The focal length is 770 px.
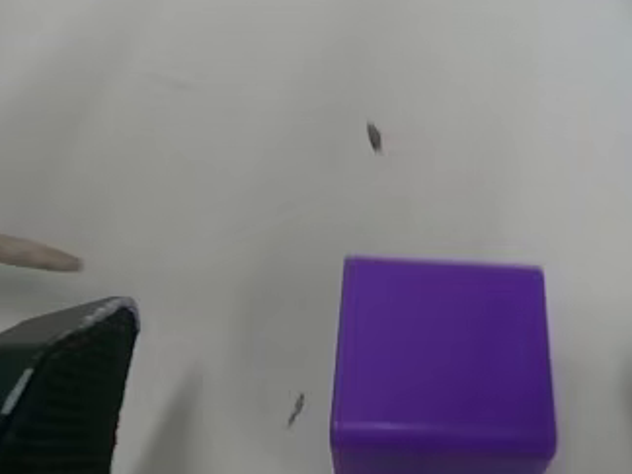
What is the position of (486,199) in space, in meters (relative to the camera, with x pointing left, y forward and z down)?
(-0.033, 0.150, -0.007)

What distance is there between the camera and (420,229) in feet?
0.48

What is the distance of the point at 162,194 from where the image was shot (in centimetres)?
15.6

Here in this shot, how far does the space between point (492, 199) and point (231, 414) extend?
0.07 m

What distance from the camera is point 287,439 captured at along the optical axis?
124mm

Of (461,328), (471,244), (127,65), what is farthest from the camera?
(127,65)

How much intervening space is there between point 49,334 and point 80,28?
129mm

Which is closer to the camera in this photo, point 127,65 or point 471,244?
point 471,244

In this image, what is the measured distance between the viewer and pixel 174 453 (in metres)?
0.12

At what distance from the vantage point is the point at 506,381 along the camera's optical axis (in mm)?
95

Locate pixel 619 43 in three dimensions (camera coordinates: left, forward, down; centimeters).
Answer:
(-6.9, 17.5, -4.4)

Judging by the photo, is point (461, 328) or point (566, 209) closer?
point (461, 328)

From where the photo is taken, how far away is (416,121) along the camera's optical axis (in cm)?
16.3

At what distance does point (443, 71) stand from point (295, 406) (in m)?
0.09

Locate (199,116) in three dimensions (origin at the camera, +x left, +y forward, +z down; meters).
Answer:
(0.025, 0.169, -0.026)

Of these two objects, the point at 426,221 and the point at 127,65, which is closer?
the point at 426,221

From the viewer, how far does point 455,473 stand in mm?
98

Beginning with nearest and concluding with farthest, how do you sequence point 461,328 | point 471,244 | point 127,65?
point 461,328
point 471,244
point 127,65

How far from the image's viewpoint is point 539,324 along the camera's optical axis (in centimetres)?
9.9

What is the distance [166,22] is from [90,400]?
0.12 m

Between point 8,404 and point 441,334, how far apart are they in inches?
2.12

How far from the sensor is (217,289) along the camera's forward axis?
14.1 centimetres
